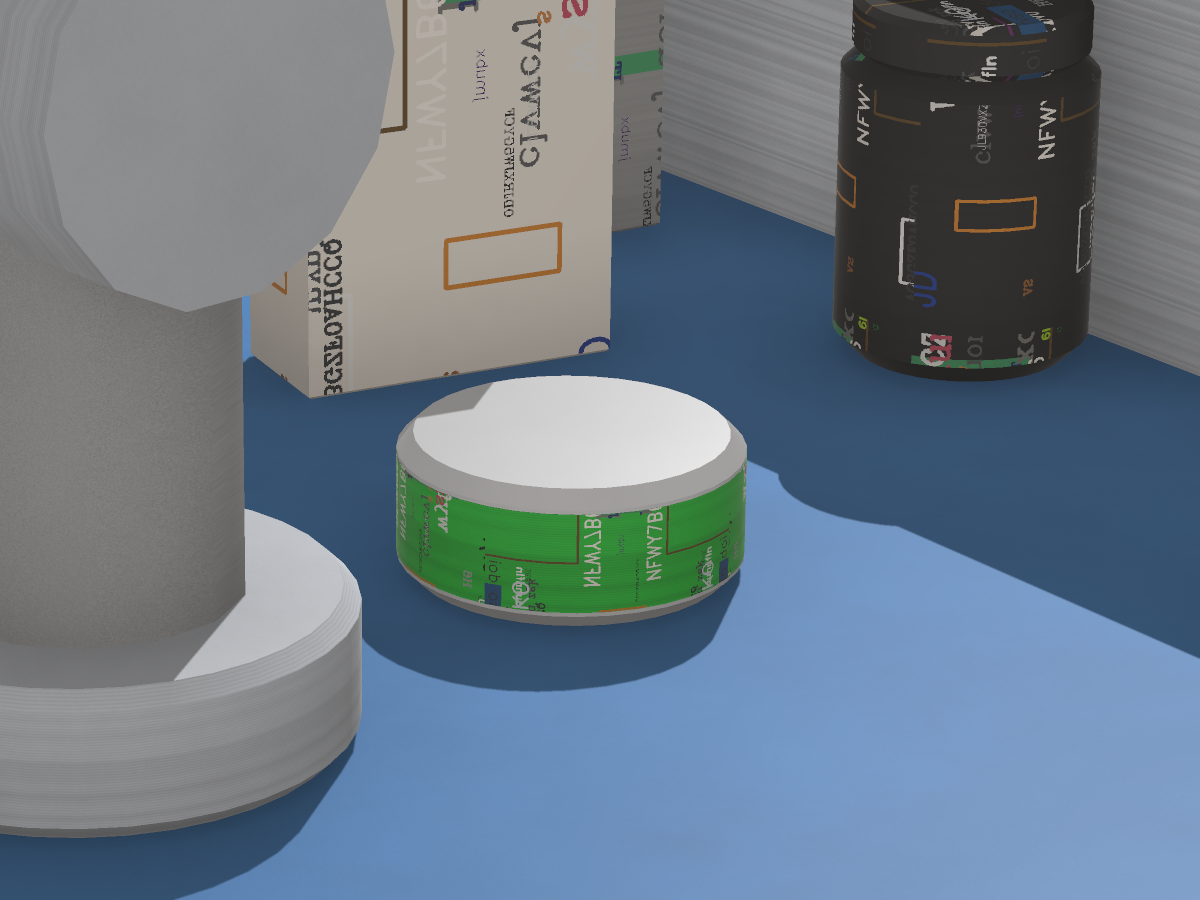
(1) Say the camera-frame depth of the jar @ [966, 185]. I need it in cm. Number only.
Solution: 135
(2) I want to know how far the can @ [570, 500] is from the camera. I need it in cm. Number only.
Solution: 120
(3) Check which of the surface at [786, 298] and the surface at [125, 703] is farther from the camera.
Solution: surface at [786, 298]
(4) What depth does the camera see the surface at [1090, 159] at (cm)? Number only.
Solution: 137
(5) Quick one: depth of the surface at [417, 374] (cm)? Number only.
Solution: 137
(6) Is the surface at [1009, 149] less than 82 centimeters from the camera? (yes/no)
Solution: no
